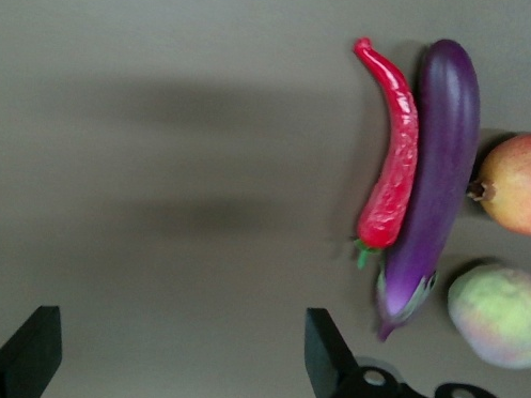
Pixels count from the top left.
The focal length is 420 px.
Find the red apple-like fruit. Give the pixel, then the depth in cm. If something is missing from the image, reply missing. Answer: (518, 185), 28.8 cm
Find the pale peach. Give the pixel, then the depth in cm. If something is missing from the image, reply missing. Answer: (504, 315), 30.5 cm
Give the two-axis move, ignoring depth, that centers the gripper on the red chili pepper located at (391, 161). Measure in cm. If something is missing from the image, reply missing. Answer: right 14.5 cm and up 4.8 cm
